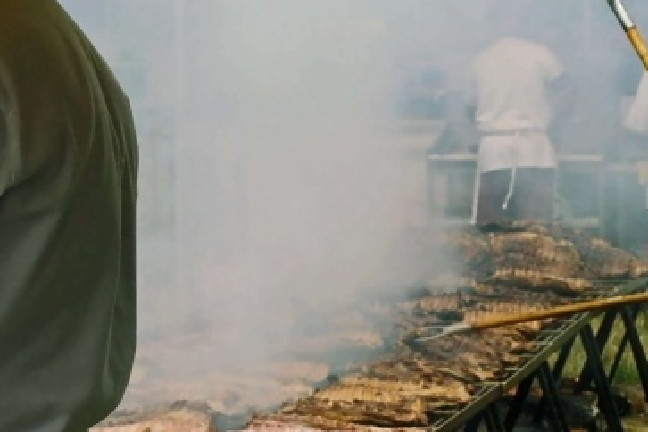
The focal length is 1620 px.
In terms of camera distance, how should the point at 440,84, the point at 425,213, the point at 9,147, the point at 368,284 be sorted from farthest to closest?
the point at 440,84
the point at 425,213
the point at 368,284
the point at 9,147

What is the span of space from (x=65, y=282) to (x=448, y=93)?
9.38 metres

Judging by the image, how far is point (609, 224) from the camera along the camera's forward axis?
41.4 feet

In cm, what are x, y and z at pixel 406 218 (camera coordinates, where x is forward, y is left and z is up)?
(870, -44, -1)

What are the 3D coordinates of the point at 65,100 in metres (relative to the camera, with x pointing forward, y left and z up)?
(2.13, 0.34, 0.15)

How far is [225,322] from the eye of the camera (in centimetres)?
630

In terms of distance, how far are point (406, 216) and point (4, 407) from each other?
669 centimetres

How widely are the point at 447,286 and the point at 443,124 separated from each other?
4375mm

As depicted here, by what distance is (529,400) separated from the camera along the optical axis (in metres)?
8.79

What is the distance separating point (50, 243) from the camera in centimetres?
210

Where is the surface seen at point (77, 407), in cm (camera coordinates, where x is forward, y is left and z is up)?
(215, 33, -25)

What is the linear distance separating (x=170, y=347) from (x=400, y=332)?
3.34 feet

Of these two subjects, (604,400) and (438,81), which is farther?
(438,81)

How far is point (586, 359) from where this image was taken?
30.5 ft

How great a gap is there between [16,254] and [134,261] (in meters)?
0.34

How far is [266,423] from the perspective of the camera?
15.7ft

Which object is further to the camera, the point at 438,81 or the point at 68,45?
the point at 438,81

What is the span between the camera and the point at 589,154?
12706mm

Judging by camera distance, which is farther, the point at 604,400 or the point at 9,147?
the point at 604,400

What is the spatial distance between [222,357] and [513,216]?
5174 mm

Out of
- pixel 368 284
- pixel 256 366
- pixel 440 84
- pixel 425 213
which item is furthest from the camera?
pixel 440 84

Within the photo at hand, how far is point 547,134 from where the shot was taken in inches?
422

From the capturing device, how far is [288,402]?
5209 mm
